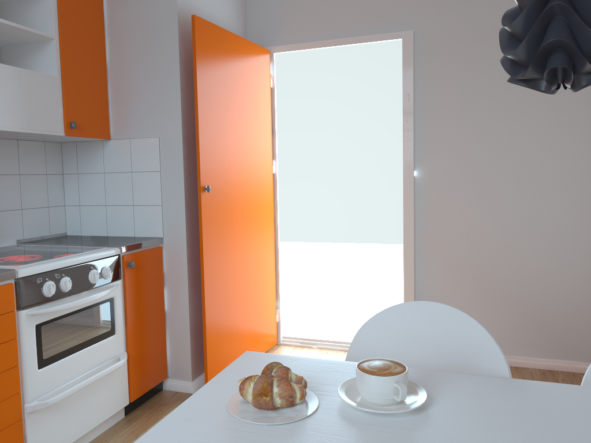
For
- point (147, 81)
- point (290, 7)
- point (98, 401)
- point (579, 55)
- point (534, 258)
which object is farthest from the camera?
point (290, 7)

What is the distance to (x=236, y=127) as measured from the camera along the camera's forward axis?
119 inches

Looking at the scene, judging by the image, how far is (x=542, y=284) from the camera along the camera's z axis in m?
3.03

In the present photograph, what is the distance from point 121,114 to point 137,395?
1.51 meters

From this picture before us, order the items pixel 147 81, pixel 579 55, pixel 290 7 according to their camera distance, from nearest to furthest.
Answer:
pixel 579 55, pixel 147 81, pixel 290 7

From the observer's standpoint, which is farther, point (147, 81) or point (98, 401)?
point (147, 81)

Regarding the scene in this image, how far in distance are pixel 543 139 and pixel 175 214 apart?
2.15m

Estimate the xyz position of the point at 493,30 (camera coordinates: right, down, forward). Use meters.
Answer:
(1.25, -1.09, 3.01)

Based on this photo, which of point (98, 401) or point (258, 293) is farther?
point (258, 293)

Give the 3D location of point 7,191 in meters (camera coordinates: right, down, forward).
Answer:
(-1.42, -0.12, 2.66)

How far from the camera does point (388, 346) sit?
130 centimetres

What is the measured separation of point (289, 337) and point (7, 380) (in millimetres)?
2042

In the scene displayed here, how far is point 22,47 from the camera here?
2575 mm

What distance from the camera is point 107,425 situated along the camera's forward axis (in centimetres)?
244

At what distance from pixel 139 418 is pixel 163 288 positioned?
67 centimetres

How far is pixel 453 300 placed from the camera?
10.5 ft

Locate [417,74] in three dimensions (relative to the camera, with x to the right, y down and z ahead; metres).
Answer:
(0.85, -0.87, 3.17)

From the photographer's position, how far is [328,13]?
3.33 metres

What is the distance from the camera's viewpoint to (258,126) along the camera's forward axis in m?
3.30

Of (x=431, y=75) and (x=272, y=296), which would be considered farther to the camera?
(x=272, y=296)

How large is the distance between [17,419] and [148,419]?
2.45 ft

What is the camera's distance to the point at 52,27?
2.50 meters

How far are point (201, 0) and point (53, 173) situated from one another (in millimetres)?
1310
